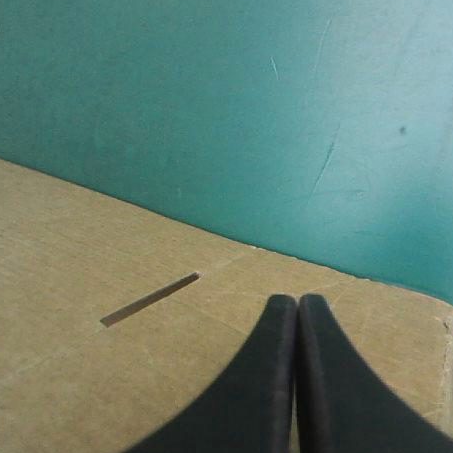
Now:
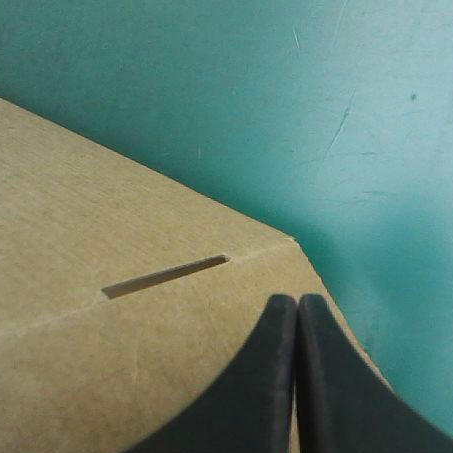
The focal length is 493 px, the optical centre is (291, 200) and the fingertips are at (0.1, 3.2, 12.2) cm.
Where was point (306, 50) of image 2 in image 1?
[286, 81]
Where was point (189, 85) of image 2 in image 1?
[165, 121]
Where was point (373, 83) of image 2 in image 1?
[358, 116]
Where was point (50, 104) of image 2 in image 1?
[23, 145]
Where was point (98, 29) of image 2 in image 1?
[69, 64]
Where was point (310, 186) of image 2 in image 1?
[296, 226]
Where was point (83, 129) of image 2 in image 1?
[57, 170]
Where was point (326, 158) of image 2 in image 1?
[311, 197]
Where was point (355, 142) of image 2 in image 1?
[342, 179]
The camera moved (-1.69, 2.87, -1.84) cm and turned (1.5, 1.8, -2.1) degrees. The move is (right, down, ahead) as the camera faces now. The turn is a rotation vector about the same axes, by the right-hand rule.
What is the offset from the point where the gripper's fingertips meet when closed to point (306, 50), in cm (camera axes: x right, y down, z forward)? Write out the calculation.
Match in image 1: (286, 81)
Lens distortion: small
Without the rotation = (286, 81) rotated by (-1.5, -1.8, 2.1) degrees = (275, 94)
Disparity in y = 94 - 50 = 44 px
Pixels from centre = 94 - 200 = -106 px
Depth = (focal length * move down - pixels from centre * move ahead) / disparity = (493 * 2.87 - (-106) * (-1.84)) / 44 = (1414.91 - 195.04) / 44 = 1219.87 / 44 = 27.7 cm
Right of the camera = (x - centre x) * depth / focal length = (306 - 291) * 27.7 / 493 = 0.8 cm
Down from the camera = (y - centre y) * depth / focal length = (50 - 200) * 27.7 / 493 = -8.4 cm
Offset = (right, down, depth) - fingertips = (0.8, -8.4, 27.7) - (0.1, 3.2, 12.2) = (0.7, -11.6, 15.5) cm
Would closing now pinch that exact spot? no
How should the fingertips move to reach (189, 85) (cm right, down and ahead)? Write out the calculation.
Match in image 1: (165, 121)
Lens distortion: small
Without the rotation = (165, 121) rotated by (-1.5, -1.8, 2.1) degrees = (152, 129)
Disparity in y = 129 - 85 = 44 px
Pixels from centre = 129 - 200 = -71 px
Depth = (focal length * move down - pixels from centre * move ahead) / disparity = (493 * 2.87 - (-71) * (-1.84)) / 44 = (1414.91 - 130.64) / 44 = 1284.27 / 44 = 29.2 cm
Right of the camera = (x - centre x) * depth / focal length = (189 - 291) * 29.2 / 493 = -6.0 cm
Down from the camera = (y - centre y) * depth / focal length = (85 - 200) * 29.2 / 493 = -6.8 cm
Offset = (right, down, depth) - fingertips = (-6.0, -6.8, 29.2) - (0.1, 3.2, 12.2) = (-6.1, -10.0, 17.0) cm
Would closing now pinch that exact spot? no
